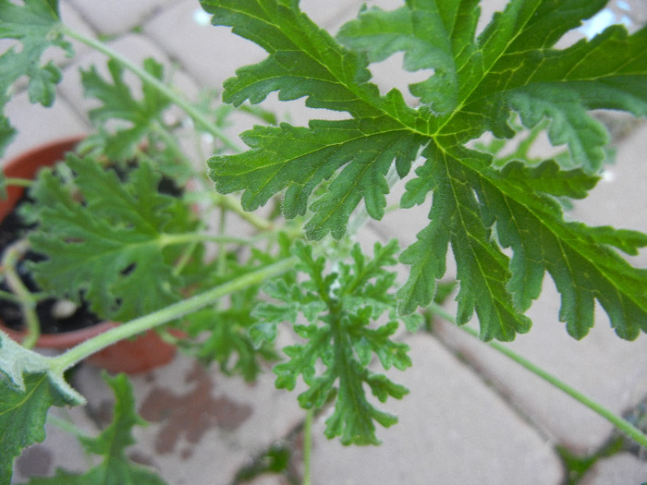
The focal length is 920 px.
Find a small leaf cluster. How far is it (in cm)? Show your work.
Pixel: (339, 337)
Endpoints: (311, 247), (356, 442)
Apparent size = √((356 - 311)² + (442 - 247)²) = 200 px
Physical size ≈ 5.0 cm
Distance from the camera = focal length · physical size / apparent size = 920 · 5.0 / 200 = 23.0 cm
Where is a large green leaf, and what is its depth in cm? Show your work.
Pixel: (109, 240)
Endpoints: (42, 172), (174, 301)
Apparent size = √((174 - 42)² + (301 - 172)²) = 185 px
Physical size ≈ 5.3 cm
Distance from the camera = focal length · physical size / apparent size = 920 · 5.3 / 185 = 26.4 cm
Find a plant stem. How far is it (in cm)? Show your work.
Pixel: (168, 314)
Endpoints: (52, 364), (296, 259)
Apparent size = √((296 - 52)² + (364 - 259)²) = 266 px
Physical size ≈ 6.7 cm
Distance from the camera = focal length · physical size / apparent size = 920 · 6.7 / 266 = 23.2 cm
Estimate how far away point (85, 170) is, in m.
0.26
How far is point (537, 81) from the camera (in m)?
0.19
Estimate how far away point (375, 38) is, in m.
0.18
